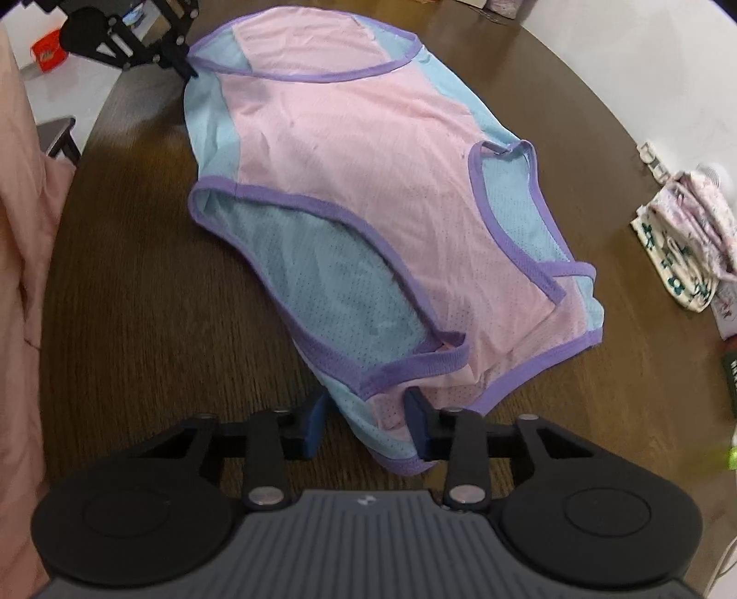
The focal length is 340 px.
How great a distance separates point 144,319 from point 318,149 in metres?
0.17

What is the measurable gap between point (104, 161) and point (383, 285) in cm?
24.2

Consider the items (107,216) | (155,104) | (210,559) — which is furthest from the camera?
(155,104)

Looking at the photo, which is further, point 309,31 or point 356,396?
point 309,31

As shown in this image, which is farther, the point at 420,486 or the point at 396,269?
the point at 396,269

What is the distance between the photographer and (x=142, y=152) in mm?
202

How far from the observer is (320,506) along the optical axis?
0.175 feet

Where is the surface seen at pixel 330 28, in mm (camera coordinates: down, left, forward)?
(-362, 50, 322)

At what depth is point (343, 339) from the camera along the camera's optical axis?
0.18m

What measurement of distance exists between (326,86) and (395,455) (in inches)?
11.88

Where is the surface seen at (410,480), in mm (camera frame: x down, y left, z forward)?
(85, -21, 160)

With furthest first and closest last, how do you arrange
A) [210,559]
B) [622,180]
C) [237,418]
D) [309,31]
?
[622,180], [309,31], [237,418], [210,559]

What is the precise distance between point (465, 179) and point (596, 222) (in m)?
0.16

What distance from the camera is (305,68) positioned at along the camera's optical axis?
0.27m

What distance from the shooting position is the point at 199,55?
10.35 inches

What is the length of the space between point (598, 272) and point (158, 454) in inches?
12.93

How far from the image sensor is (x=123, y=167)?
0.19 m

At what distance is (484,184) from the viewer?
251mm

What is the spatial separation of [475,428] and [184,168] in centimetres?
24.1

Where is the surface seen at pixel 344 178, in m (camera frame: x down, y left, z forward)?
(-0.094, 0.017, 0.224)

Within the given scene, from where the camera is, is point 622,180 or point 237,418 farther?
point 622,180

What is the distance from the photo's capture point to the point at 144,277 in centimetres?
17.0

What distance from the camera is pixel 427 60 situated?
1.076 ft
